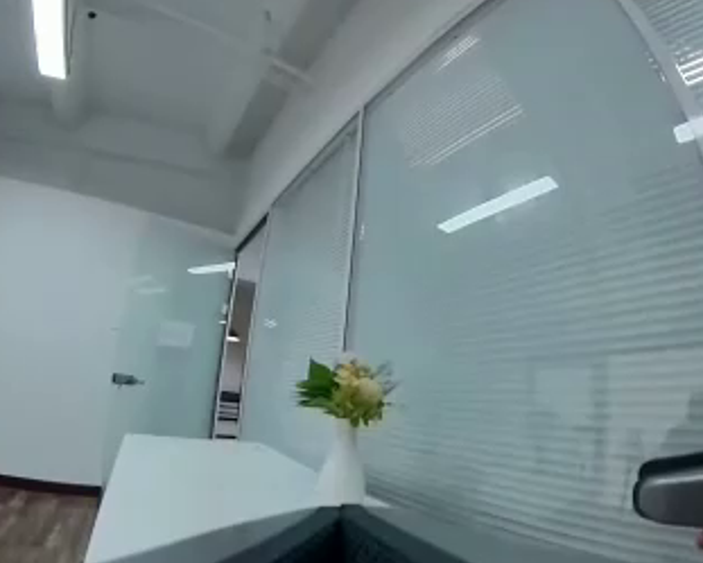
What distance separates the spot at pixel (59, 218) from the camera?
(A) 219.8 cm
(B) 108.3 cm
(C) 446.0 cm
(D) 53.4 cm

A

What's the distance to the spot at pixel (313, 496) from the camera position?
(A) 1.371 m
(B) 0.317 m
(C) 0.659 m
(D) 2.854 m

C

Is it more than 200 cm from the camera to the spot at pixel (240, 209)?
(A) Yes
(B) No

A

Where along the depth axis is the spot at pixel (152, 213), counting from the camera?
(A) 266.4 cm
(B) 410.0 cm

A

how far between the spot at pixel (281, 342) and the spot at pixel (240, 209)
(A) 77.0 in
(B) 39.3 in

A

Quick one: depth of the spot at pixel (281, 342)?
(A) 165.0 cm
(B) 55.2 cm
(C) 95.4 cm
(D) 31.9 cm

A

